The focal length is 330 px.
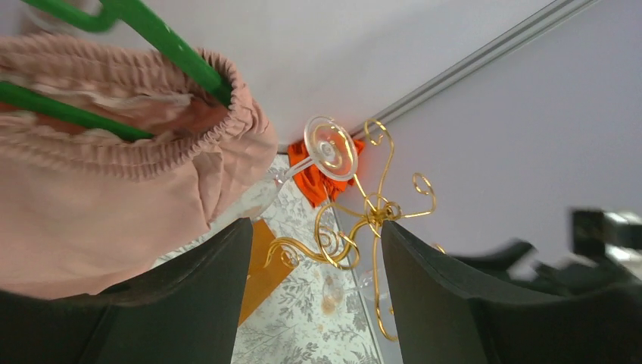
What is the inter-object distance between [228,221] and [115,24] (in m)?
0.496

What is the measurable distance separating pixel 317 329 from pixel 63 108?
0.600 metres

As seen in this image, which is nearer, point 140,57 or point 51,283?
point 140,57

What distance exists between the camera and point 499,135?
0.654 metres

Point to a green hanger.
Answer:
(163, 42)

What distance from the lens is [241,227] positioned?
13.3 cm

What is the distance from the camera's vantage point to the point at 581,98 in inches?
22.40

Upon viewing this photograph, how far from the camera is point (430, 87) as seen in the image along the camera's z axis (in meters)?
0.730

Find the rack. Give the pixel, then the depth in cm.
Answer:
[374, 214], 37.0 cm

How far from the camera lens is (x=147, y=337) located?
0.061 metres

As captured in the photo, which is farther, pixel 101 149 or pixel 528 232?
pixel 528 232

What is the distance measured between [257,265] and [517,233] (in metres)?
0.504

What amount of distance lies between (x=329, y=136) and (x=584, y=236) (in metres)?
0.235

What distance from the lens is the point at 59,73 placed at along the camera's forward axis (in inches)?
5.87

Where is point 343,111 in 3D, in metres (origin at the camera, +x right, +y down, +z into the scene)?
(0.047, -0.170, 0.744)

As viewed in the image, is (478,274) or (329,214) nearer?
(478,274)

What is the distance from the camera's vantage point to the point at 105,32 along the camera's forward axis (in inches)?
5.40

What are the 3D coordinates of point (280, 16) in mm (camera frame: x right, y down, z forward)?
(-56, -222, 426)

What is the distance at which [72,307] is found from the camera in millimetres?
42
